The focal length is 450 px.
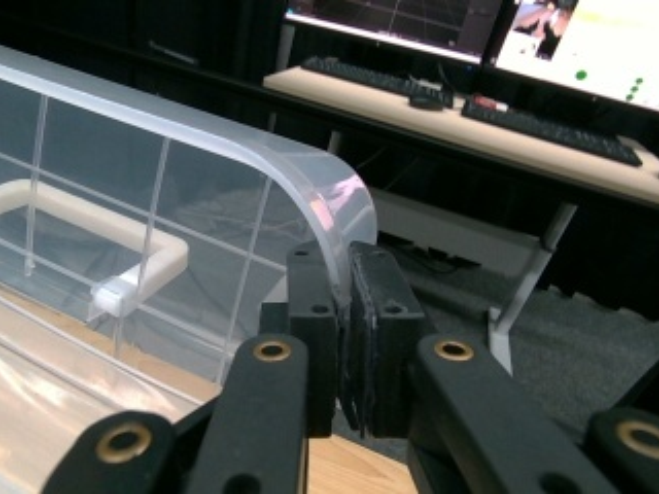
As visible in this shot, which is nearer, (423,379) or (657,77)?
(423,379)

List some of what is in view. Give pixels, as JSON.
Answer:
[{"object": "lid", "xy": [318, 190]}, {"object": "handle", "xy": [58, 210]}]

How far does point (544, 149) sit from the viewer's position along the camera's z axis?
1082 millimetres

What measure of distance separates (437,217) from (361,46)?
0.625 m

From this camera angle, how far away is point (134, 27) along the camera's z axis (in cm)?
165.1

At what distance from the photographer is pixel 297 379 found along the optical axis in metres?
0.064

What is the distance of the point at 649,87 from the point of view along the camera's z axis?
4.147 feet

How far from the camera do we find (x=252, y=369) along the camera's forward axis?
0.066 m

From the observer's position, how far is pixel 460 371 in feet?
0.224

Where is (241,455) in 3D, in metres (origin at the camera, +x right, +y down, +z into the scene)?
(-0.010, 0.024, 0.050)

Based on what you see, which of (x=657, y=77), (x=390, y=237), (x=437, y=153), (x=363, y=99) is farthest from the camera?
(x=390, y=237)

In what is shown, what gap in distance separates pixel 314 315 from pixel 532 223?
5.690 ft

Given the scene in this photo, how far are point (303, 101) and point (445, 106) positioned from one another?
0.435 m

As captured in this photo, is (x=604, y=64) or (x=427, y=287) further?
(x=427, y=287)

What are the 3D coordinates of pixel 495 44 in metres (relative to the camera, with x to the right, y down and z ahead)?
(0.480, -0.591, 1.332)

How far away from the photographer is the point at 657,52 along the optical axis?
4.032ft

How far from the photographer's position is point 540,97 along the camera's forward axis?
54.95 inches

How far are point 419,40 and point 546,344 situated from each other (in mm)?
1173
